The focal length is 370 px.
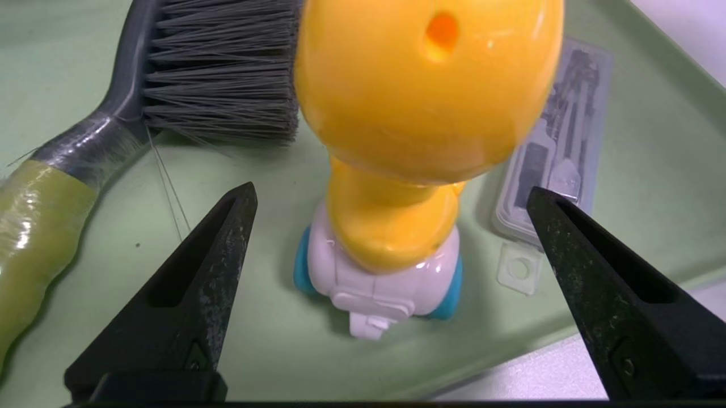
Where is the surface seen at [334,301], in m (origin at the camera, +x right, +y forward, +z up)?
(-0.009, 0.115, -0.030)

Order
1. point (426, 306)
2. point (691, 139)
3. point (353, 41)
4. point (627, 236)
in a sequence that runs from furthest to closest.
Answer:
point (691, 139) → point (627, 236) → point (426, 306) → point (353, 41)

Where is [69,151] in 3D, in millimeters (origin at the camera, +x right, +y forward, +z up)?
(-107, 132, 20)

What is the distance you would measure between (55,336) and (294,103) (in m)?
0.125

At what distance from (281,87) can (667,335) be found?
0.458 feet

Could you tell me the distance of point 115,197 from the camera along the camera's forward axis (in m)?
0.157

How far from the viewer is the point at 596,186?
6.68 inches

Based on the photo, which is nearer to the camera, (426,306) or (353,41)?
(353,41)

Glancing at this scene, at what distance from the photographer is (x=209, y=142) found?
17.3 centimetres

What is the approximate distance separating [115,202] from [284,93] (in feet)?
0.285

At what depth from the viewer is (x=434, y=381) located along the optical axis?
128 mm

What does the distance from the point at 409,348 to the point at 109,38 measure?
0.747 feet

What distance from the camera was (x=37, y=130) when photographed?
0.564 feet

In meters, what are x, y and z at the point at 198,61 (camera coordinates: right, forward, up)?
(-0.066, 0.146, 0.058)

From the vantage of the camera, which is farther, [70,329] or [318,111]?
[70,329]

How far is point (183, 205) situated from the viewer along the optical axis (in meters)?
0.156

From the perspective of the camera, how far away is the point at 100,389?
2.23 inches

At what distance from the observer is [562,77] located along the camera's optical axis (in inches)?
7.37

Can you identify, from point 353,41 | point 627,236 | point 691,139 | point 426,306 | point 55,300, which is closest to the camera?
point 353,41

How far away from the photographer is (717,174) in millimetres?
176

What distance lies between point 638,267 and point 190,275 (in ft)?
0.337

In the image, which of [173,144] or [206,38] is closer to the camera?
[206,38]

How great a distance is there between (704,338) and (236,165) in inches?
6.41
